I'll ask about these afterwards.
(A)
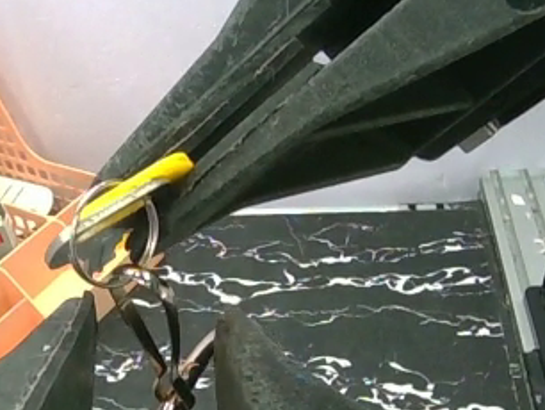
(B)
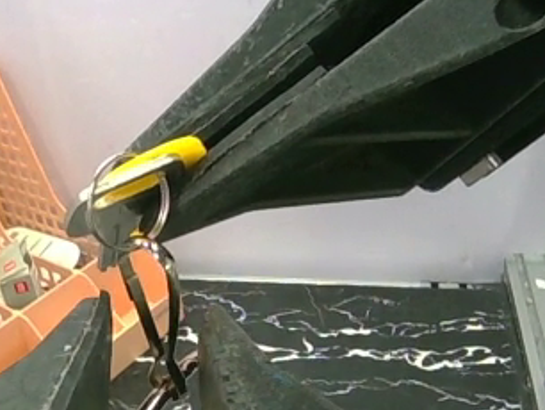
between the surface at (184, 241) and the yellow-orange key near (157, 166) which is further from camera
surface at (184, 241)
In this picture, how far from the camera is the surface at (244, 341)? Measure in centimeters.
11.8
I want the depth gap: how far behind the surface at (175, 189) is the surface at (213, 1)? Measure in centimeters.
56.6
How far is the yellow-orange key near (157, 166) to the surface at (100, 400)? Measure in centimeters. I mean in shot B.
4.4
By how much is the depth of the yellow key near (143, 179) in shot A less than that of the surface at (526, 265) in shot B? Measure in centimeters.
66.5
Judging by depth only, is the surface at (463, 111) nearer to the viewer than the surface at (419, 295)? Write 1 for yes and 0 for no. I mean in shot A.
1
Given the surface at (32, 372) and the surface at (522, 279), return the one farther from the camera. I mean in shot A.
surface at (522, 279)
